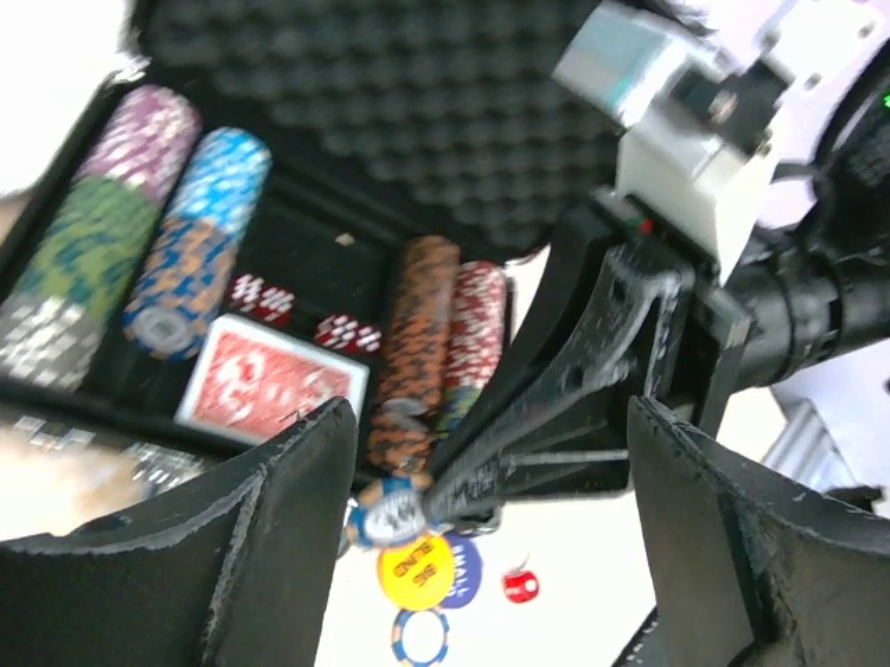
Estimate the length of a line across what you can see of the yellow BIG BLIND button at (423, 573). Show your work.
Actual size ≈ 4.6 cm
Edges: (383, 587), (453, 564)
Size in pixels = √((453 - 383)² + (587 - 564)²) = 74 px
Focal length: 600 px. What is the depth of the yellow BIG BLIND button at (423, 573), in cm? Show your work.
Depth = focal length · actual size / size in pixels = 600 · 4.6 / 74 = 37.3 cm
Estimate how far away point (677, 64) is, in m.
0.14
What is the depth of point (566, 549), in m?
0.46
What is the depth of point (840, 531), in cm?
6.9
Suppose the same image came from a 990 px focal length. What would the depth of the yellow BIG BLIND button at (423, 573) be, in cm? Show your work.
Depth = focal length · actual size / size in pixels = 990 · 4.6 / 74 = 61.5 cm
